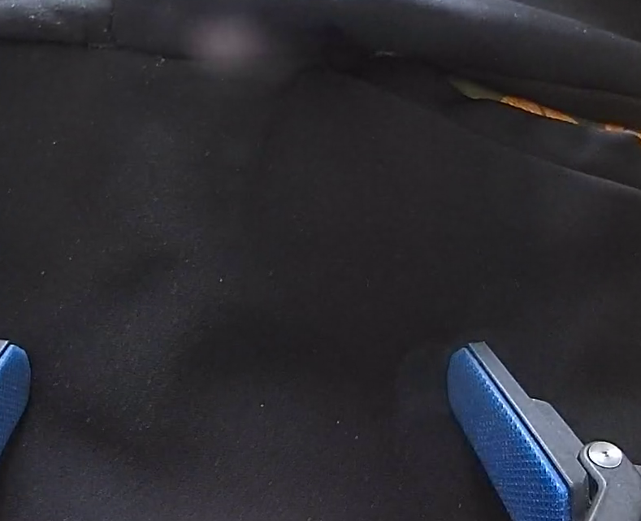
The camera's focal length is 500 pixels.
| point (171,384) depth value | 105 mm |
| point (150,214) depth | 120 mm |
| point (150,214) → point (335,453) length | 73 mm |
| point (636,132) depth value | 157 mm |
